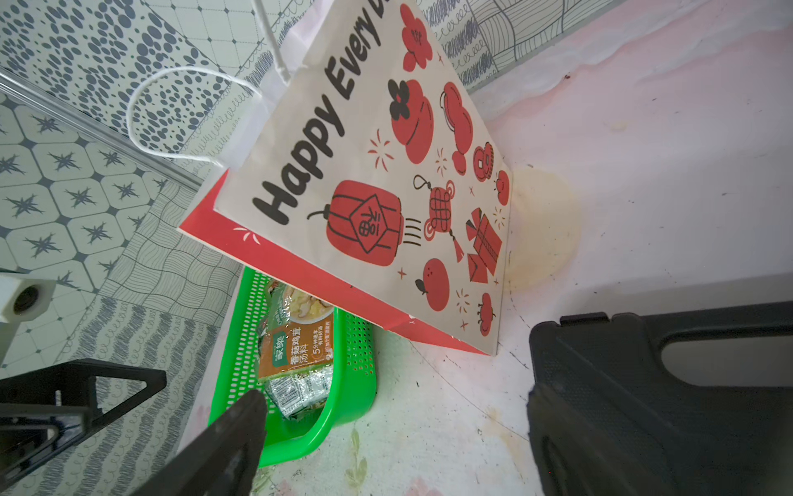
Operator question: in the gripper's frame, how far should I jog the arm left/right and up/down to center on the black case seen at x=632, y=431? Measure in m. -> Move 0.133 m to the right and 0.069 m down.
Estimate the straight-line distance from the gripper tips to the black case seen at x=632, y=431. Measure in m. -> The gap is 0.153 m.
